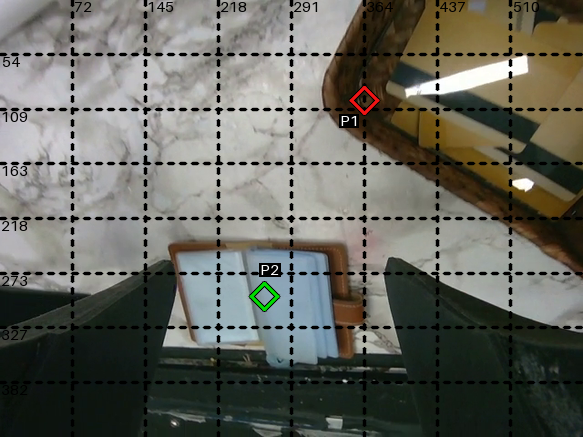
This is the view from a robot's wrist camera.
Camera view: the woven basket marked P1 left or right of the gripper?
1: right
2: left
1
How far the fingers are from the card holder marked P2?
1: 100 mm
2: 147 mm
2
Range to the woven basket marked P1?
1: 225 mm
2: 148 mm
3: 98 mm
1
